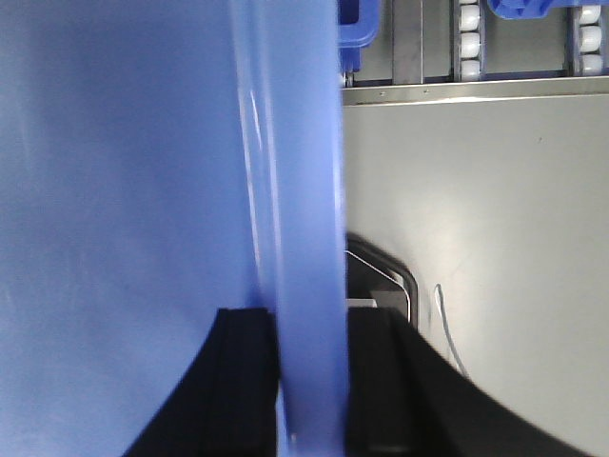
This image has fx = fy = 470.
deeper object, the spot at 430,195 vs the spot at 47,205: the spot at 430,195
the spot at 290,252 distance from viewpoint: 9 cm
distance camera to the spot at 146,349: 18 cm
